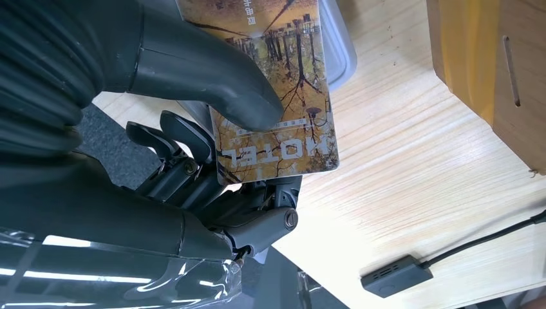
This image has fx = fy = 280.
Determine whether the spot at <408, 123> is located at a distance greater than 10 cm from the camera.
yes

Depth-wise, which is further back, the spot at <366, 25> or the spot at <399, 212>?
The spot at <399, 212> is further.

How far does the spot at <498, 60> sit from the spot at <399, 212>?
About 18.8 cm, straight-line.

Please compute the straight-line distance between the spot at <366, 25> and the spot at <313, 118>.
The distance is about 6.9 cm.

How long would a straight line from the spot at <408, 123> to the spot at <263, 288> be?
The distance is about 139.8 cm.

